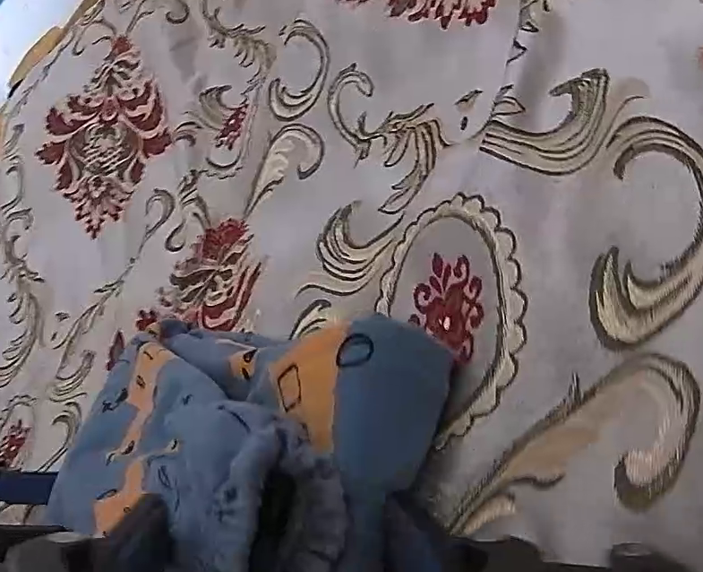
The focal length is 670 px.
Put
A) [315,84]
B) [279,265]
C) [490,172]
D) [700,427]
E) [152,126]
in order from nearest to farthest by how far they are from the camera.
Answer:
1. [700,427]
2. [490,172]
3. [279,265]
4. [315,84]
5. [152,126]

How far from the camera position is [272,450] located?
0.136 m

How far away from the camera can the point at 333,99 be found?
380mm

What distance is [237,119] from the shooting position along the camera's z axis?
44.0 centimetres

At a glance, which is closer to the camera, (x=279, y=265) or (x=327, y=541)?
(x=327, y=541)

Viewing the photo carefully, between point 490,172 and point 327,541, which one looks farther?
point 490,172

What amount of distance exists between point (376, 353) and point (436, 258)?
2.49 inches

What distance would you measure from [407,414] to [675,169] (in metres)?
0.096

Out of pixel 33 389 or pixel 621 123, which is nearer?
pixel 621 123

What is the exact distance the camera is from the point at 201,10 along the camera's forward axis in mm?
570

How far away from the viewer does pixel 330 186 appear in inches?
13.71

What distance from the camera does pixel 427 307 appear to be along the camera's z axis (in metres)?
0.217

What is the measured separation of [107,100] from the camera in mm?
571

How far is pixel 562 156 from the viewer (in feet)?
0.667

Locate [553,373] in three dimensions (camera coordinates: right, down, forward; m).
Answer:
(0.052, 0.021, 0.165)

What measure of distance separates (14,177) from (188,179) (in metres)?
0.240

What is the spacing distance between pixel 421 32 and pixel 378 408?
10.32 inches

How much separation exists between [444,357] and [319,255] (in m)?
0.118

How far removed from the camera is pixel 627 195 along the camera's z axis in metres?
0.173

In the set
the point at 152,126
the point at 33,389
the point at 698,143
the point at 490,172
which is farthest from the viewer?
the point at 152,126

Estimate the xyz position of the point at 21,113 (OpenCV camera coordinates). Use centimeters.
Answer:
(-34.3, -19.1, 63.4)

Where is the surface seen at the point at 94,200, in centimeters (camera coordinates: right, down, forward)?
(-21.9, -7.7, 54.5)

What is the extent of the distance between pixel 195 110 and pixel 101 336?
192mm
